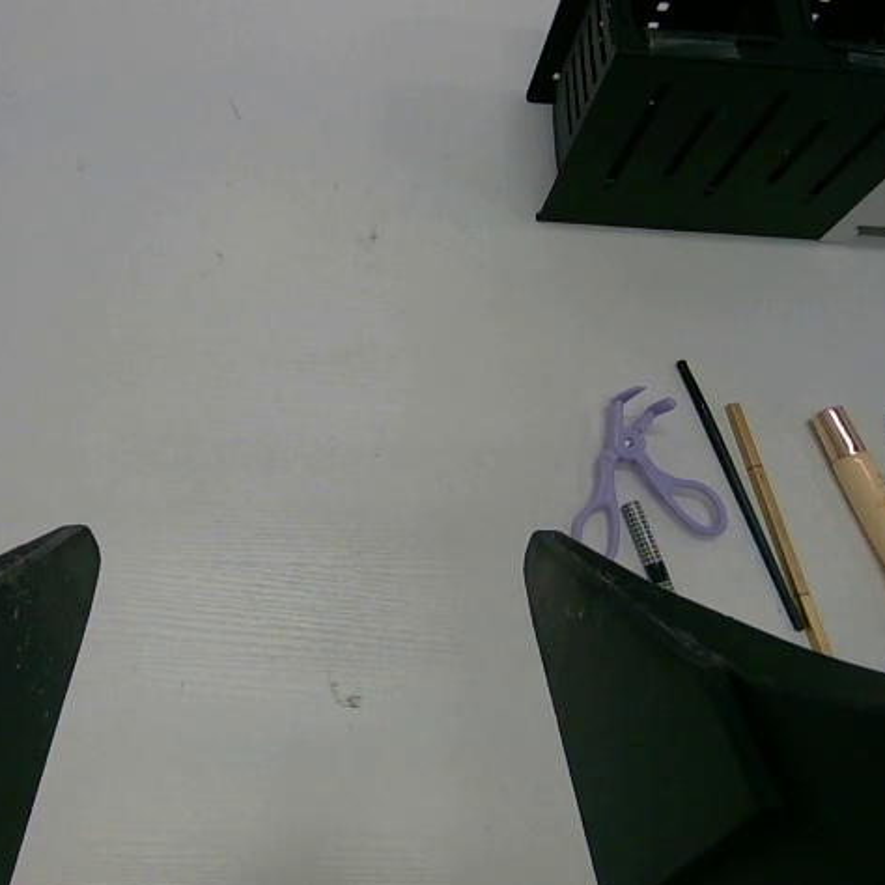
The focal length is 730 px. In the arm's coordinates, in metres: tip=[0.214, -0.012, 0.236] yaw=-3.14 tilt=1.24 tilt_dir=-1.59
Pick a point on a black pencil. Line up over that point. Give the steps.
Black pencil: at (790, 605)
Spot straight below the gripper: (301, 655)
Error right in the image ≈ 0.260 m
Error up in the image ≈ 0.028 m
Image right, in the arm's axes = (cos(yaw), sin(yaw)) = (cos(-3.14), sin(-3.14)) = (-1.000, -0.002)
Image up, in the arm's axes = (-sin(yaw), cos(yaw)) = (0.002, -1.000)
Move = error right × image right + error up × image up = 0.260 × (-1.000, -0.002) + 0.028 × (0.002, -1.000) = (-0.260, -0.029) m
Goal = tip + move = (0.214, -0.012) + (-0.260, -0.029) = (-0.046, -0.041) m
Length of the move = √((-0.260)² + (-0.029)²) = 0.262 m
Lined up before moving (within 0.02 m)? 0.262 ≥ 0.02, so no
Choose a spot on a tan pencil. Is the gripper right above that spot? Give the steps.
Tan pencil: at (775, 521)
Spot straight below the gripper: (301, 655)
Error right in the image ≈ 0.260 m
Error up in the image ≈ 0.073 m
Image right, in the arm's axes = (cos(yaw), sin(yaw)) = (cos(-3.14), sin(-3.14)) = (-1.000, -0.002)
Image up, in the arm's axes = (-sin(yaw), cos(yaw)) = (0.002, -1.000)
Move = error right × image right + error up × image up = 0.260 × (-1.000, -0.002) + 0.073 × (0.002, -1.000) = (-0.260, -0.074) m
Goal = tip + move = (0.214, -0.012) + (-0.260, -0.074) = (-0.046, -0.086) m
Length of the move = √((-0.260)² + (-0.074)²) = 0.270 m
Lined up (within 0.02 m)? 0.270 ≥ 0.02, so no
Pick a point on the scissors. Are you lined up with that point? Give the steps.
Scissors: at (626, 439)
Spot straight below the gripper: (301, 655)
Error right in the image ≈ 0.182 m
Error up in the image ≈ 0.121 m
Image right, in the arm's axes = (cos(yaw), sin(yaw)) = (cos(-3.14), sin(-3.14)) = (-1.000, -0.002)
Image up, in the arm's axes = (-sin(yaw), cos(yaw)) = (0.002, -1.000)
Move = error right × image right + error up × image up = 0.182 × (-1.000, -0.002) + 0.121 × (0.002, -1.000) = (-0.182, -0.121) m
Goal = tip + move = (0.214, -0.012) + (-0.182, -0.121) = (0.032, -0.133) m
Length of the move = √((-0.182)² + (-0.121)²) = 0.219 m
Lined up (within 0.02 m)? 0.219 ≥ 0.02, so no
